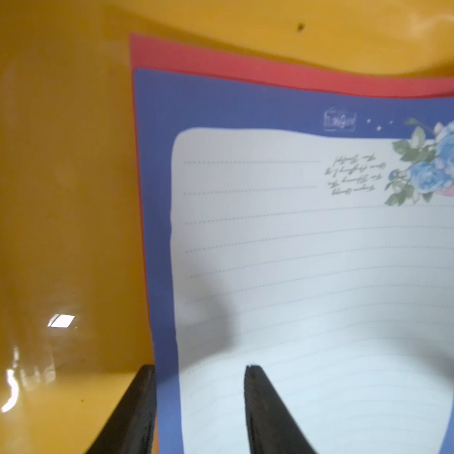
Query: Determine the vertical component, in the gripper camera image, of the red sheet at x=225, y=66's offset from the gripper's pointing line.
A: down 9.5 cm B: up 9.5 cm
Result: B
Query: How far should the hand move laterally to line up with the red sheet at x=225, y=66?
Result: right 0.8 cm
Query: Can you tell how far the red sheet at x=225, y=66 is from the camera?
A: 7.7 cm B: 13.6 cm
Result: A
